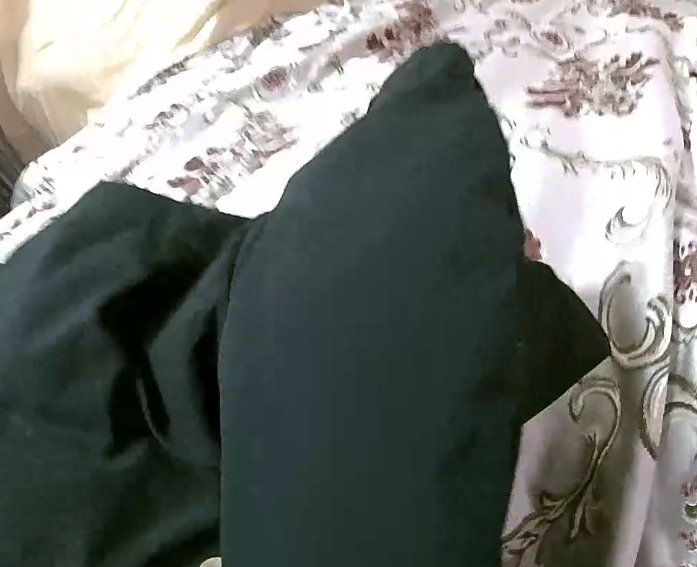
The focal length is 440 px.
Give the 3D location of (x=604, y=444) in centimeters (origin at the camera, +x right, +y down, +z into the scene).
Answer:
(10.9, 6.2, 15.4)

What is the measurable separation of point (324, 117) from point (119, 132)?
0.407m

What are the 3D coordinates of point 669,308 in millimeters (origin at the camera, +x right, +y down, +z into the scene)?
(149, 4, 167)

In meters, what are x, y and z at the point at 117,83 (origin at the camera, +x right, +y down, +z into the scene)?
(-0.575, -0.548, 0.953)

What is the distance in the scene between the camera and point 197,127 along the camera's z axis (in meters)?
0.538

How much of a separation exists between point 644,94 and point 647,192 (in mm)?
155

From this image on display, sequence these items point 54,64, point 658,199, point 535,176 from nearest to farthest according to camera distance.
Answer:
1. point 658,199
2. point 535,176
3. point 54,64

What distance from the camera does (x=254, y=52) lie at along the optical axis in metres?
0.836

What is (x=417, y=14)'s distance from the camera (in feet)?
1.921

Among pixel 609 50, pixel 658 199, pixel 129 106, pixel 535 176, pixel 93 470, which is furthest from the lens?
pixel 129 106

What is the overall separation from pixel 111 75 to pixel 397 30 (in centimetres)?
78.4

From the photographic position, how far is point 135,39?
3.047 ft

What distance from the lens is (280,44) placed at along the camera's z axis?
2.733ft

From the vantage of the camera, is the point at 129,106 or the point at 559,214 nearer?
the point at 559,214

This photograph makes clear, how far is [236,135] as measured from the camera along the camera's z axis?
19.45 inches

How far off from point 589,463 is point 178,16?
119.6 centimetres

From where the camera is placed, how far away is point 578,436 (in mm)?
166

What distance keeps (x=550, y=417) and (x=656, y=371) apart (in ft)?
0.179

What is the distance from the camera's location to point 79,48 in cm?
91.0

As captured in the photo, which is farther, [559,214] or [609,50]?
[609,50]

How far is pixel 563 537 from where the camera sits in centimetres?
13.9

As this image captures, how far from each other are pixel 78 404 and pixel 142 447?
0.034m

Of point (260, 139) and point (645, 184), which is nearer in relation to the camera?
point (645, 184)
